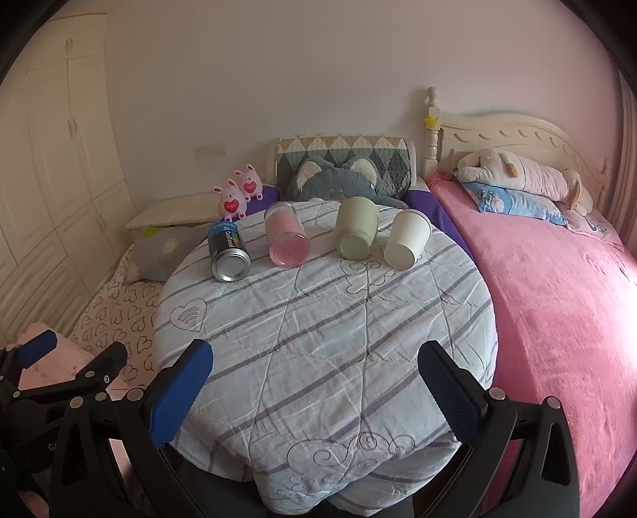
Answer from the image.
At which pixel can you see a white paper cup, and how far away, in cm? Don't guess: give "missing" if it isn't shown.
(406, 238), 36.7 centimeters
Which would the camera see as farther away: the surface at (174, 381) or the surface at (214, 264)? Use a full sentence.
Between the surface at (174, 381) and the surface at (214, 264), the greater distance from the camera belongs to the surface at (214, 264).
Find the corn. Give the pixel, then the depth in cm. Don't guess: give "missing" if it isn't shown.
missing
